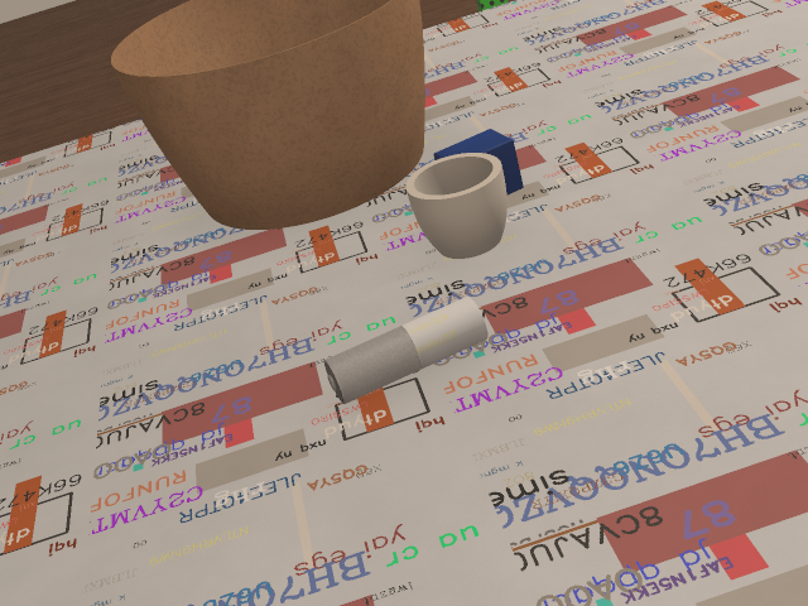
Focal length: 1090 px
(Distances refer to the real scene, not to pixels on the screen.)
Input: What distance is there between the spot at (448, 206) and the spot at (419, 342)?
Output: 9 centimeters
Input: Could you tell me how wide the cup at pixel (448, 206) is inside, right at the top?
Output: 4 centimeters
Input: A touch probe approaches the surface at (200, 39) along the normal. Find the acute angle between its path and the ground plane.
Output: 7°
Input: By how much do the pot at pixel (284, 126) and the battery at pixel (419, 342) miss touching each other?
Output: 16 centimeters
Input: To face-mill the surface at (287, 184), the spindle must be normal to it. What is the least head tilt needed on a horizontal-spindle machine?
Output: 14°
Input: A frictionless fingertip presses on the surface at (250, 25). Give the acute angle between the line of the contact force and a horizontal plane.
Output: 8°
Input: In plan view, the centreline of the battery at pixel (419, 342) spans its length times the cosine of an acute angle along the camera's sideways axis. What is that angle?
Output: 23°
